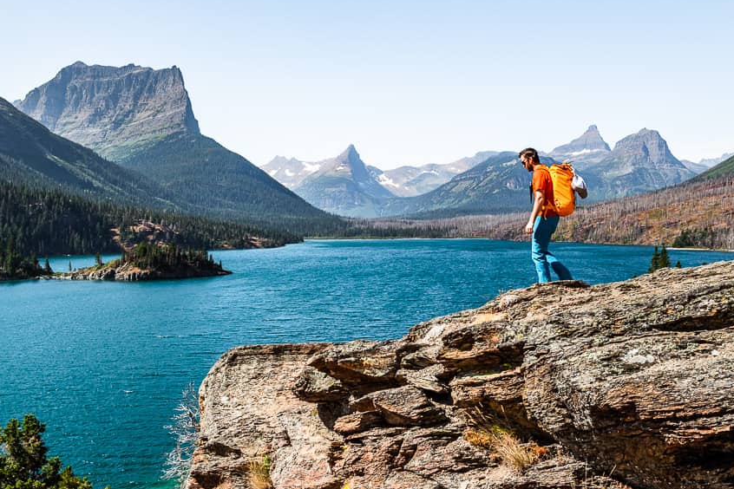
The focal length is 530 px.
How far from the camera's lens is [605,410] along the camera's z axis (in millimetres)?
11063

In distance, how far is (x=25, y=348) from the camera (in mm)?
75363

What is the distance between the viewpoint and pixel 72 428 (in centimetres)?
4610

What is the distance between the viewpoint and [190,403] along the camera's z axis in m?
50.2

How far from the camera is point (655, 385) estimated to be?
34.3ft

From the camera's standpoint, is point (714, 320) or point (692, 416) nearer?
point (692, 416)

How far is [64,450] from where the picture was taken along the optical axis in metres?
41.9

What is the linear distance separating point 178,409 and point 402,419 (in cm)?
3981

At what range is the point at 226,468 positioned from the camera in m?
22.0

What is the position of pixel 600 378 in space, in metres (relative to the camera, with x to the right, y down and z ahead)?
(4.86, 2.79, 11.20)

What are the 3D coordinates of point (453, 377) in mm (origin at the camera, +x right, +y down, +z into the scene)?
(2539, 3914, 15840)

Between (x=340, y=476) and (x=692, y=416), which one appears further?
(x=340, y=476)

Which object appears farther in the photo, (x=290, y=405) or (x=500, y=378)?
(x=290, y=405)

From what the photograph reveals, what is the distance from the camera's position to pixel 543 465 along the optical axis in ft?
42.3

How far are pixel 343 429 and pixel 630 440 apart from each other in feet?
30.3

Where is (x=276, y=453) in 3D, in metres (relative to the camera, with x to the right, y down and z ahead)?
(-3.39, 7.81, 20.29)

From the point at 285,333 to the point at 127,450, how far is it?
37.3 m

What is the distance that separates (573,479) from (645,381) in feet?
10.5

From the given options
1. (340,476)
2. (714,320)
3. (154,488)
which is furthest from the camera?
(154,488)

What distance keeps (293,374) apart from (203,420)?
443cm

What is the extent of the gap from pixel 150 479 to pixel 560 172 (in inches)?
1398

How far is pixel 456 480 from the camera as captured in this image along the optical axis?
1414cm

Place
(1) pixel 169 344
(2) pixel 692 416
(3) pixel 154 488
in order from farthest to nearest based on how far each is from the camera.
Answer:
1. (1) pixel 169 344
2. (3) pixel 154 488
3. (2) pixel 692 416
